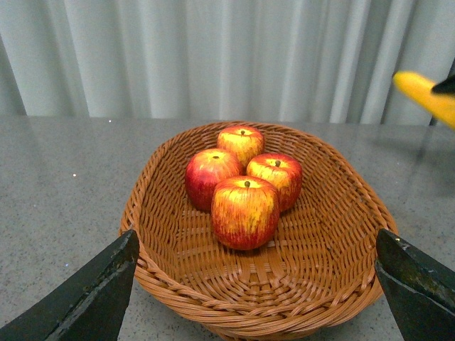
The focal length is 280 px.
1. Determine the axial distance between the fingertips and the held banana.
31.4 centimeters ahead.
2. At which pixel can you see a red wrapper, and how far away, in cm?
I can't tell, because I don't see any red wrapper.
